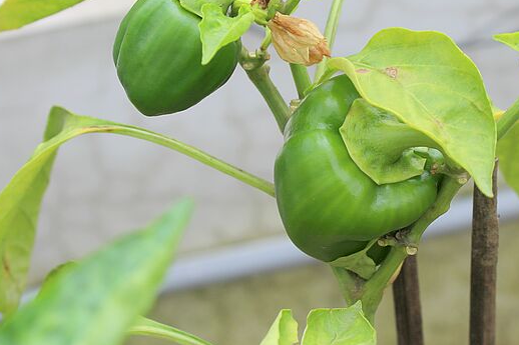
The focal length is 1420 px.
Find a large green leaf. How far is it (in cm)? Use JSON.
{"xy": [28, 198], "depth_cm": 65.8}
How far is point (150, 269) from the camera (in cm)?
40.5
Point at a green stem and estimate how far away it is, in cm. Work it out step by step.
Position in the image: (190, 154)
Endpoints: (88, 128), (275, 188)
Size in pixels = sqrt((275 - 88)^2 + (188 - 128)^2) = 196 px
Actual size: about 8.5 cm
Depth = focal length * actual size / size in pixels = 1420 * 8.5 / 196 = 61.6 cm
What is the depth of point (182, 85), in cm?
56.1
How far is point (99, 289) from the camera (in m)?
0.416
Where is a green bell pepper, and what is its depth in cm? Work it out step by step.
Position in the image: (339, 182)
Endpoints: (297, 110), (375, 250)
Size in pixels = sqrt((375 - 297)^2 + (250 - 110)^2) = 160 px
Actual size: about 6.2 cm
Depth = focal length * actual size / size in pixels = 1420 * 6.2 / 160 = 55.0 cm
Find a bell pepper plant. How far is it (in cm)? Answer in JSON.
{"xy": [342, 100], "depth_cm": 55.6}
